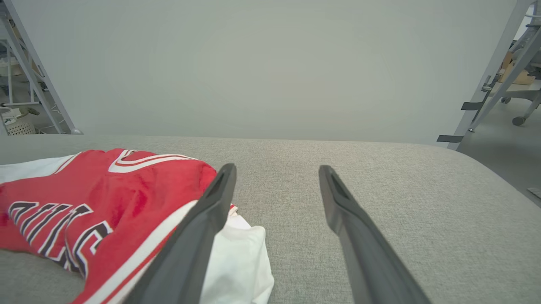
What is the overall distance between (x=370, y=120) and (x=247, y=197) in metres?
0.431

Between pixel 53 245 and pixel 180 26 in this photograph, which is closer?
pixel 53 245

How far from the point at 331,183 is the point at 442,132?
603 millimetres

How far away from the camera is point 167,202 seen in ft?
0.509

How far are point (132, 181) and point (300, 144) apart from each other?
25.8 centimetres

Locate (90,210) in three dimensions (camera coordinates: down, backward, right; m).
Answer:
(0.050, -0.168, -0.149)

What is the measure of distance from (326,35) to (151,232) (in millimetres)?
480

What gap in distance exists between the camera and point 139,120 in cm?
63.5

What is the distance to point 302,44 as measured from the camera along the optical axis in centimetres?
46.2

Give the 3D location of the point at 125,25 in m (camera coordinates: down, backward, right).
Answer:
(-0.305, -0.488, -0.349)

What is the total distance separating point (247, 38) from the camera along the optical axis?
47.1 centimetres

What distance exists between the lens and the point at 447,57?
43.3 cm

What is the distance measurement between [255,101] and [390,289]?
52.7 cm

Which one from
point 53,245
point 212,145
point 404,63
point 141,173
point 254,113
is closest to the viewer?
point 53,245

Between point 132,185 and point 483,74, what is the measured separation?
2.243 ft

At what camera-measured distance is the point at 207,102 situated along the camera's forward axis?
1.867ft

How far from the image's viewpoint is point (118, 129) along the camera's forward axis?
2.183 ft

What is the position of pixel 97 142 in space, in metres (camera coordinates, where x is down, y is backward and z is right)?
(-0.015, -0.366, -0.310)

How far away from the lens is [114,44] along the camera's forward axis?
1.699ft

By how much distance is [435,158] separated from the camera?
330 millimetres

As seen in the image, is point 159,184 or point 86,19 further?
point 86,19

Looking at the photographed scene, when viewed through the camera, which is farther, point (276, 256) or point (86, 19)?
point (86, 19)

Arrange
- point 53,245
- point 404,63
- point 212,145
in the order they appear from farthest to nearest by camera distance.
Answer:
point 404,63 → point 212,145 → point 53,245
